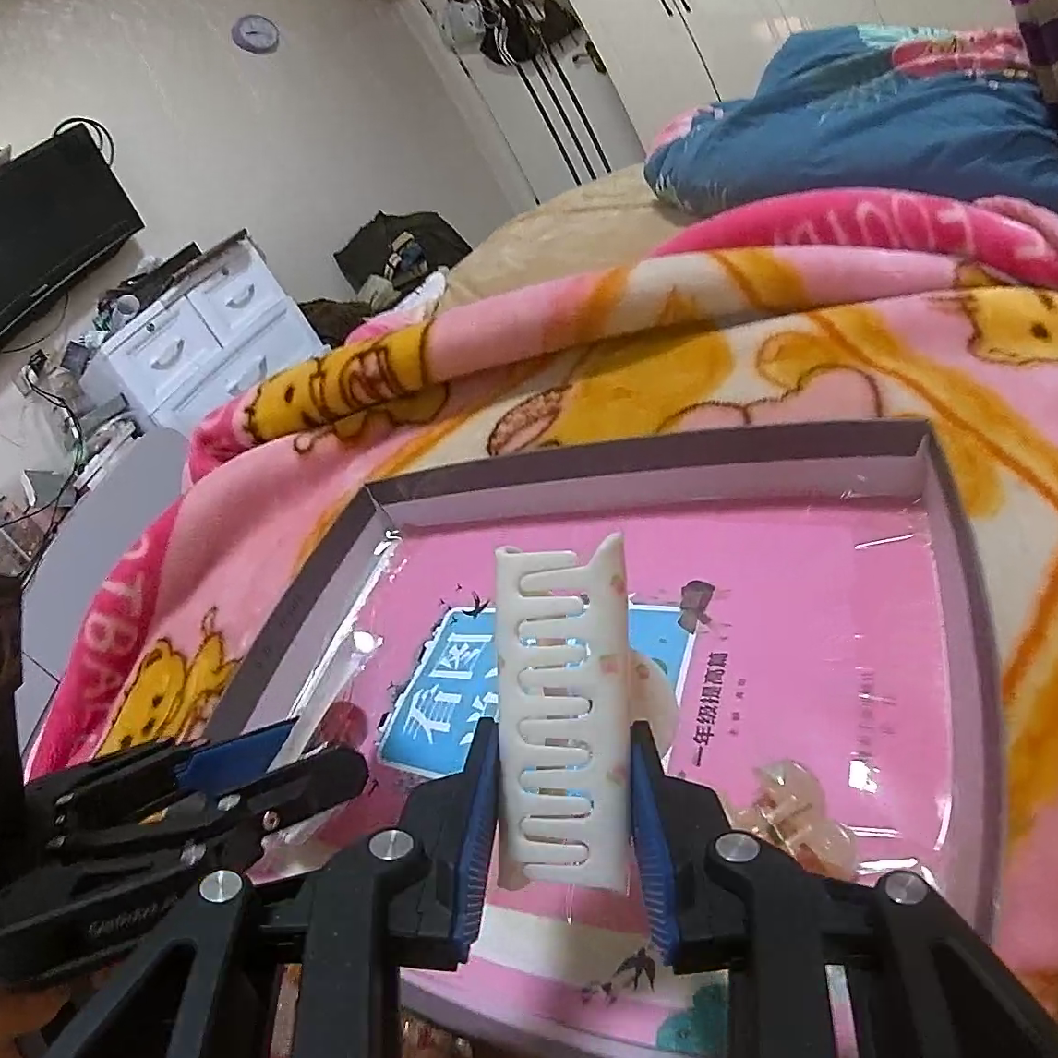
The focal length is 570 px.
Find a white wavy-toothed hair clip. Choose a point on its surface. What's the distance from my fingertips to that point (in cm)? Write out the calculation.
Where the fingertips would meet: pixel (568, 756), depth ≈ 12.9 cm
White wavy-toothed hair clip: pixel (564, 655), depth ≈ 10.7 cm
Ahead = object depth - fingertip depth = 10.7 - 12.9 = -2.2 cm
Right of the fingertips ≈ -0.1 cm
Down from the fingertips ≈ -2.6 cm
Distance = √(ahead² + right² + down²) = √((-2.2)² + (-0.1)² + (-2.6)²) = 3.4 cm
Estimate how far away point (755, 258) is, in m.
0.310
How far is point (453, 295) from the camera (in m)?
0.747
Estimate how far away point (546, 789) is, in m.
0.104
